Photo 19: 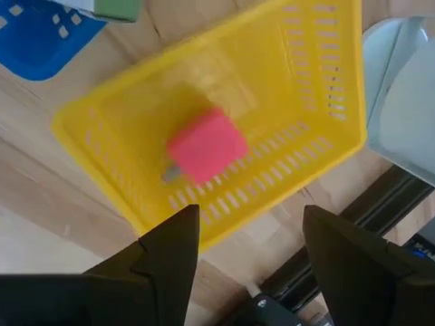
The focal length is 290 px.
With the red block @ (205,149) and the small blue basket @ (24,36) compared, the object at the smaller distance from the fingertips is the red block.
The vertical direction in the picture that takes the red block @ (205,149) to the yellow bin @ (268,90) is up.
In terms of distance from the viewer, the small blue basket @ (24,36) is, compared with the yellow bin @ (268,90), closer.
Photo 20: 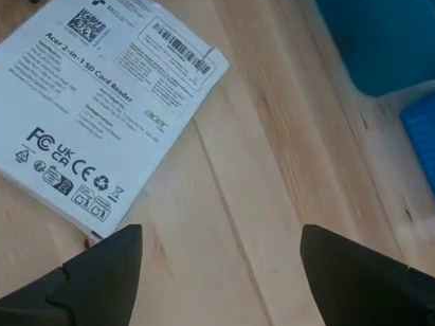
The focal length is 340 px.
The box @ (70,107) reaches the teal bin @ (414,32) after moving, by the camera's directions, 0.19 m right, 0.06 m up and 0.08 m forward.
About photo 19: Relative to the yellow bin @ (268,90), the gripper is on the left.
